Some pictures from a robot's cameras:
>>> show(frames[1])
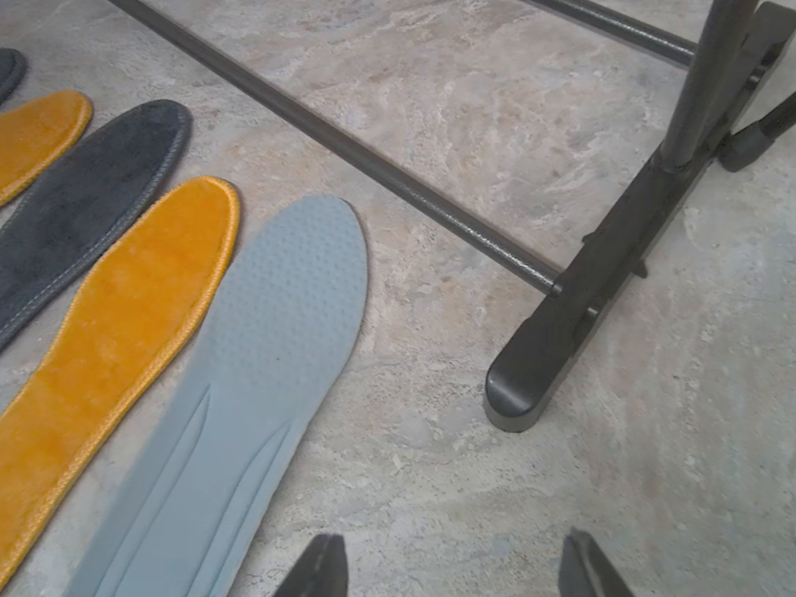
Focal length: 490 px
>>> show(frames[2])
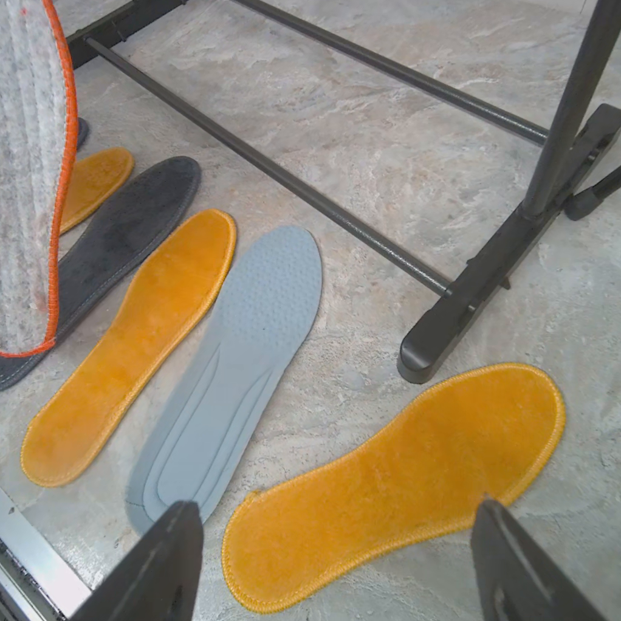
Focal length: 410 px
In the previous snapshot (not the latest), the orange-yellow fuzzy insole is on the left.
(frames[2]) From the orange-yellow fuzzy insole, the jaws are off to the left as seen in the photo.
